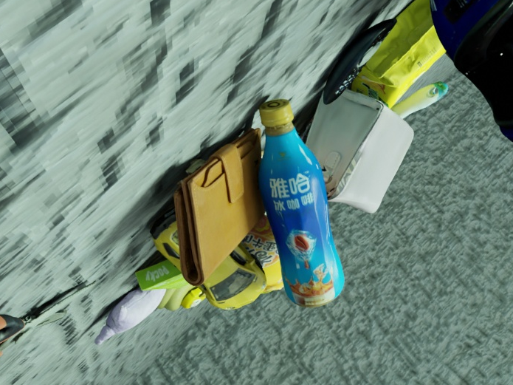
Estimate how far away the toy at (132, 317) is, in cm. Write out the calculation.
Endpoints: (96, 344), (161, 289)
Actual span ≈ 11.1 cm
Apparent span = √((161 − 96)² + (344 − 289)²) = 85 px
Focal length ≈ 680 px
Distance = focal length × actual span / apparent span = 680 × 11.1 / 85 = 88.8 cm
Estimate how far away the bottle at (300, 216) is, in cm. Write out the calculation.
Endpoints: (274, 99), (317, 307)
Actual span ≈ 21.3 cm
Apparent span = √((317 − 274)² + (307 − 99)²) = 212 px
Distance = focal length × actual span / apparent span = 680 × 21.3 / 212 = 68.3 cm
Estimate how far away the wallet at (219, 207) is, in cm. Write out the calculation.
Endpoints: (260, 129), (191, 284)
Actual span ≈ 15.9 cm
Apparent span = √((260 − 191)² + (284 − 129)²) = 170 px
Distance = focal length × actual span / apparent span = 680 × 15.9 / 170 = 63.6 cm
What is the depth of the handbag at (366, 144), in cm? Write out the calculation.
Endpoints: (379, 100), (329, 200)
Actual span ≈ 15.1 cm
Apparent span = √((379 − 329)² + (200 − 100)²) = 112 px
Distance = focal length × actual span / apparent span = 680 × 15.1 / 112 = 91.7 cm
